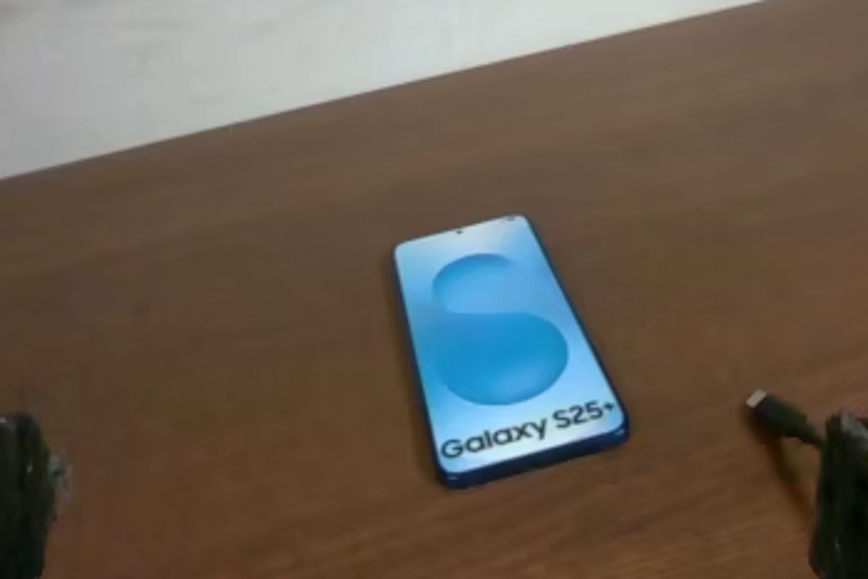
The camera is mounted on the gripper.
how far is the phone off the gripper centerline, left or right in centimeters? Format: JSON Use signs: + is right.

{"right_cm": 2.7}

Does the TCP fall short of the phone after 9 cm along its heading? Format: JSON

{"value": true}

